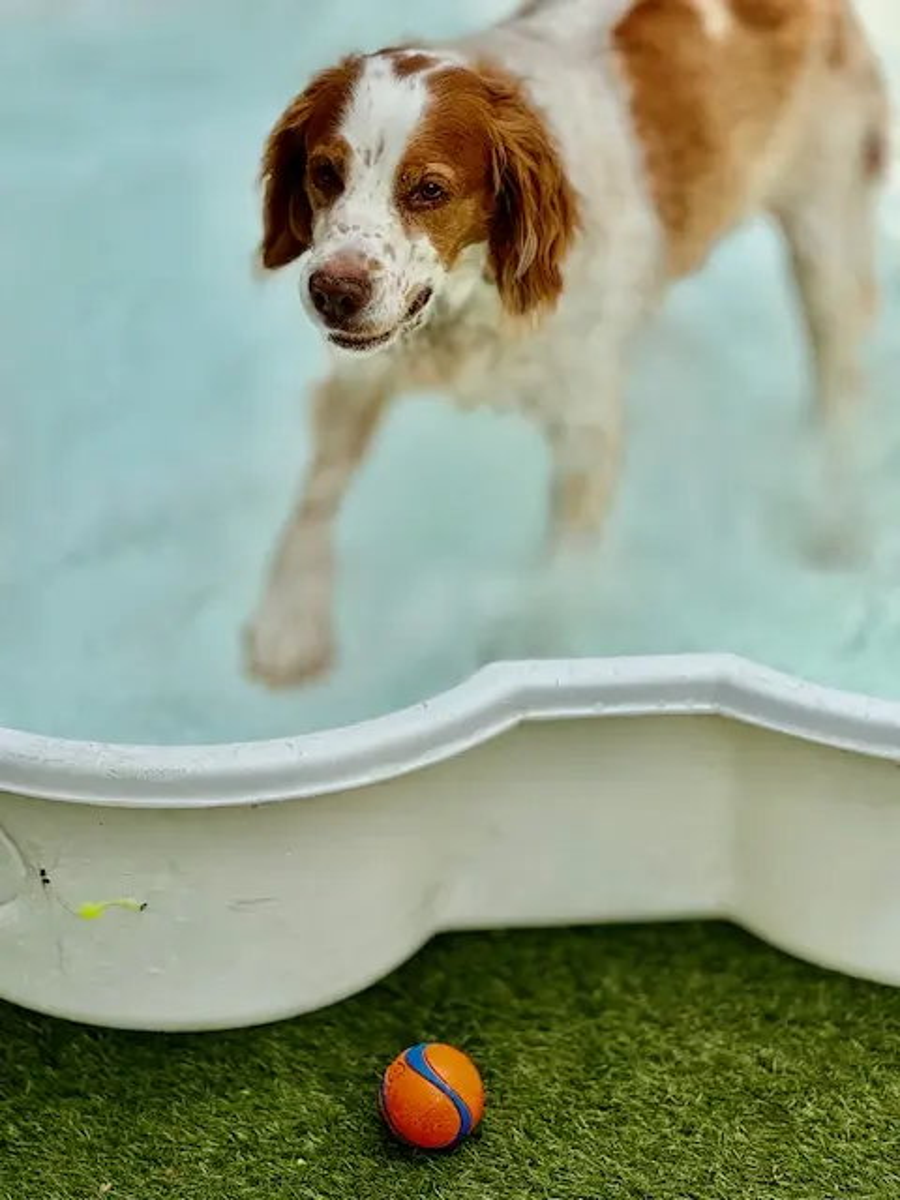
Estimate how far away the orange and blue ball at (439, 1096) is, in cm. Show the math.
Edge pixels: (432, 1042), (432, 1150)
Real size ~ 9.0 cm
Size in pixels = 1150 - 1042 = 108 px
Focal length ~ 1680 px
Depth = focal length * real size / size in pixels = 1680 * 9.0 / 108 = 140.0 cm
